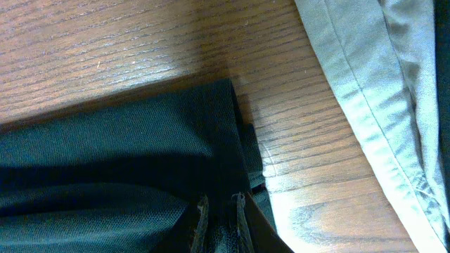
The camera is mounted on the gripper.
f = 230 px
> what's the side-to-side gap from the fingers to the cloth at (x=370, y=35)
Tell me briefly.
Taken left-right from the claw, the cloth at (x=370, y=35) is located 7.2 centimeters to the right.
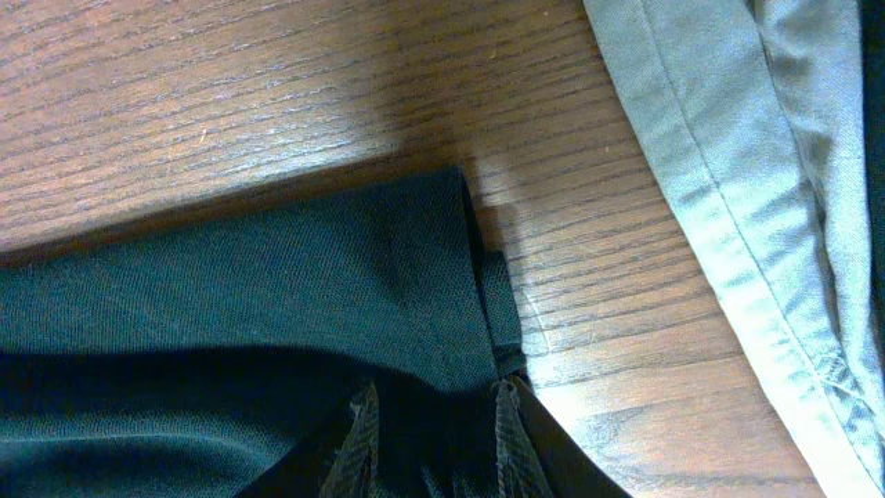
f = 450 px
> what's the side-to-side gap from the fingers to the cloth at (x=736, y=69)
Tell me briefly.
Taken left-right from the claw, the cloth at (x=736, y=69) is located 7.3 centimeters to the right.
